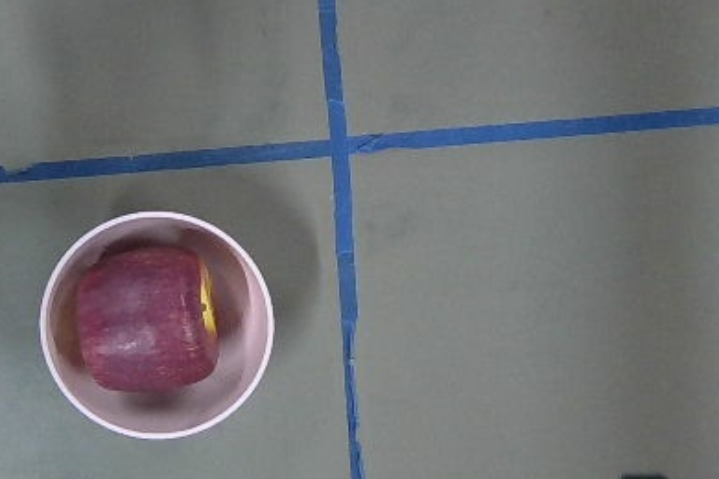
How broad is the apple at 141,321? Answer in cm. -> about 7.0 cm
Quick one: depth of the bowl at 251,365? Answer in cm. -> about 46.3 cm
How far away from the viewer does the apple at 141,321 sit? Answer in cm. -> about 42.2 cm
